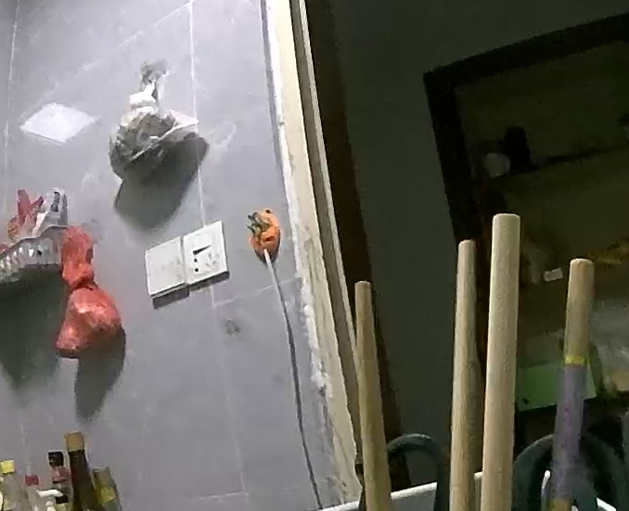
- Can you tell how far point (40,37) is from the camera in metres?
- 1.56 m
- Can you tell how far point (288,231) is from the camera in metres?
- 1.08 m
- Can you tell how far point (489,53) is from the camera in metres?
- 2.26 m
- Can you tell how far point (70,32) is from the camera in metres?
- 1.49 m
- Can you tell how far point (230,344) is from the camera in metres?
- 1.11 m
